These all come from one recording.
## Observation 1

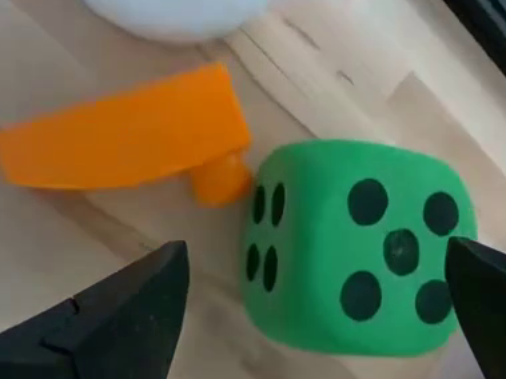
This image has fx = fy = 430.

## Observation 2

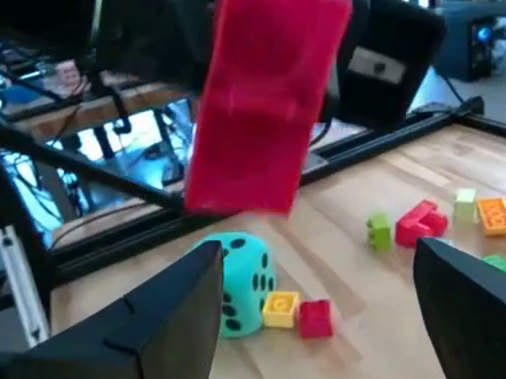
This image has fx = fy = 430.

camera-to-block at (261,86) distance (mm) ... 109
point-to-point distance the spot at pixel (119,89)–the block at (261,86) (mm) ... 1552
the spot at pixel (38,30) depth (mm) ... 174
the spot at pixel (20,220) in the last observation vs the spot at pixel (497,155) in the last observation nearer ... spot at pixel (20,220) in the last observation
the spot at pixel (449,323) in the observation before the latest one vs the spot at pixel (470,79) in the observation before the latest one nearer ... spot at pixel (449,323) in the observation before the latest one
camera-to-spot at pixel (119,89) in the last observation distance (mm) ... 1555
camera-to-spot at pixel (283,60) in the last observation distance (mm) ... 107
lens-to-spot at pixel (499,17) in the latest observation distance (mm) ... 3165
